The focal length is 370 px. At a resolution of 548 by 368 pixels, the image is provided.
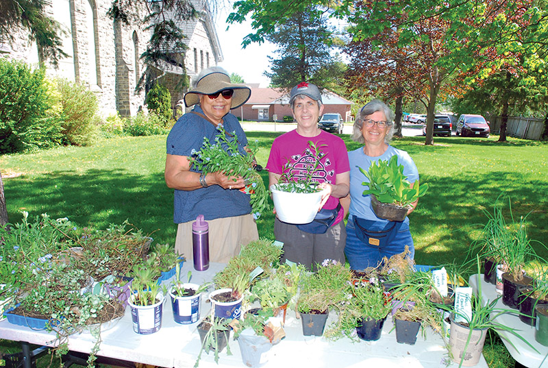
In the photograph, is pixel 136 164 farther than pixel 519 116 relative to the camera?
No

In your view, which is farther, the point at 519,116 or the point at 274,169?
the point at 519,116

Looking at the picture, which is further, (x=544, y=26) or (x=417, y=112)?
(x=417, y=112)

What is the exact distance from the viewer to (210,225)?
7.65 ft

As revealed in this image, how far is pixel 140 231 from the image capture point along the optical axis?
79.4 inches

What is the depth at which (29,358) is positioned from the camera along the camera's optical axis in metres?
1.81

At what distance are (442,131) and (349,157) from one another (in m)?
22.9

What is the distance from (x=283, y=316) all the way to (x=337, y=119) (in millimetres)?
22859

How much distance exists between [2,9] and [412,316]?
5.63 m

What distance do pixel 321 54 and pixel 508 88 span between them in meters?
10.3

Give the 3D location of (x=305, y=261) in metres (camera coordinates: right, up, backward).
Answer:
(0.21, -0.52, -2.48)

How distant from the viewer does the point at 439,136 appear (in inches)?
914

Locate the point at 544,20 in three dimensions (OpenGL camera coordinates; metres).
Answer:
(3.58, 2.16, -4.88)

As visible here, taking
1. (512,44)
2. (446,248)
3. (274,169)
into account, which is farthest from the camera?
(512,44)

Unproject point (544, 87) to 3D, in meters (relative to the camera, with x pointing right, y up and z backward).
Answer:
(13.74, 4.90, -18.69)

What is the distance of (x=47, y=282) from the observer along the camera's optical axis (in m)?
1.60

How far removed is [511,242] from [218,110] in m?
1.86

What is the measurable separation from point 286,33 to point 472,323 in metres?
22.4

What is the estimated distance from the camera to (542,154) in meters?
13.2

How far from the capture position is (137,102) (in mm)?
17531

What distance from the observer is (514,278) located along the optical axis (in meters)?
1.86

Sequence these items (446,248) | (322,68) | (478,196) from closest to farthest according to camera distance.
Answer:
(446,248) → (478,196) → (322,68)

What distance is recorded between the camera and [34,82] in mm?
9852
